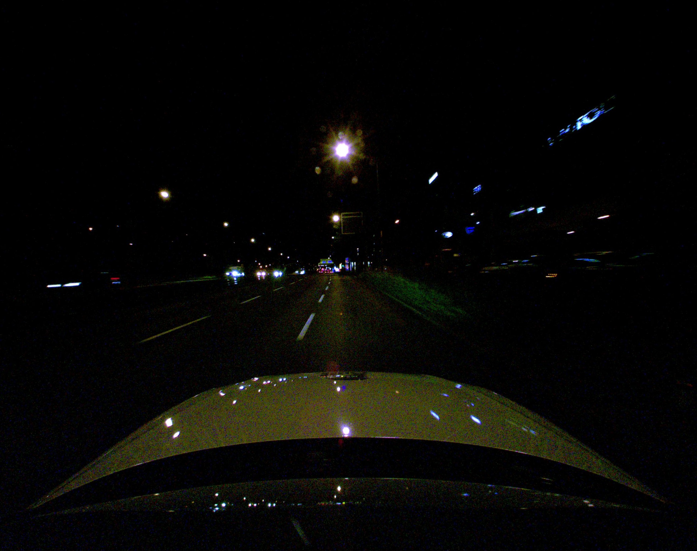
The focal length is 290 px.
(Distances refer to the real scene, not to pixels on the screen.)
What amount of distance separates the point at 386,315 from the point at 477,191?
4122 mm

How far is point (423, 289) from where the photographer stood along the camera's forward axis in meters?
10.2

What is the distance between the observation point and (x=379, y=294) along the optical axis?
48.4ft

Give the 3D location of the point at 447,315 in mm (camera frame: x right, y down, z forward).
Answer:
(2504, 1004, 7431)

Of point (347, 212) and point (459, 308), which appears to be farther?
point (347, 212)

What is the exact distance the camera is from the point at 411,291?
11.0 m

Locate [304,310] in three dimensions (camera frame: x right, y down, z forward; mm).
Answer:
(-1483, 1170, 9704)

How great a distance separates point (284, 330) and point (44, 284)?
39.3m

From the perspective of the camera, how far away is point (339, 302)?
1191 cm

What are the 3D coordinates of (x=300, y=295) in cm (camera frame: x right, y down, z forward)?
(-246, 102, 1473)

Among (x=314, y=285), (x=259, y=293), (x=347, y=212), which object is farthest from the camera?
(x=347, y=212)

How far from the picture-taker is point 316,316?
8.67m

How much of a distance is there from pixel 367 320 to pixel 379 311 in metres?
1.45

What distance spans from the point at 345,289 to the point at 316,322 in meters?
10.9

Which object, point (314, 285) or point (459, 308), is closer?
point (459, 308)

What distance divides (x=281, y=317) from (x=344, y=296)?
6053 millimetres

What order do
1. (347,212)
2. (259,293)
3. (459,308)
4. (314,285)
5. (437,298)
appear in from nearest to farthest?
(459,308) < (437,298) < (259,293) < (314,285) < (347,212)

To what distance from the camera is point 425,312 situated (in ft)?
27.4

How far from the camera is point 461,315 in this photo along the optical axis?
6.74m

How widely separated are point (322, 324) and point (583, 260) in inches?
465

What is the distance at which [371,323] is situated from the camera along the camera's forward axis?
7.50 m

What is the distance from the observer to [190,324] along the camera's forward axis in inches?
294
